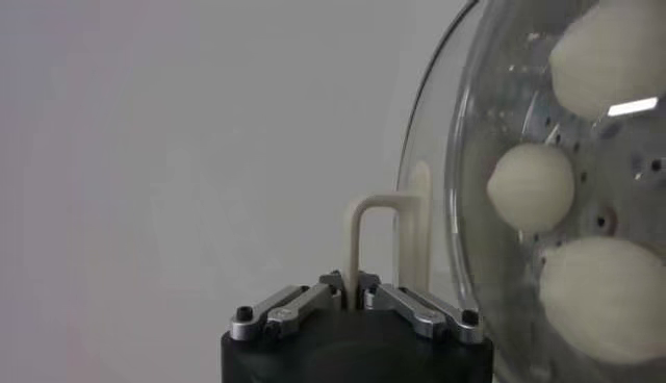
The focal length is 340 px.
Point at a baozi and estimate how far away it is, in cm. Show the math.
Pixel: (531, 187)
Edge pixels: (531, 144), (531, 234)
Apparent size = 234 − 144 = 90 px
Real size ≈ 7.6 cm
Depth = focal length × real size / apparent size = 340 × 7.6 / 90 = 28.7 cm
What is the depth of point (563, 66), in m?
0.22
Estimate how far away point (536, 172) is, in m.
0.27
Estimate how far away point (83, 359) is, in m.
0.57
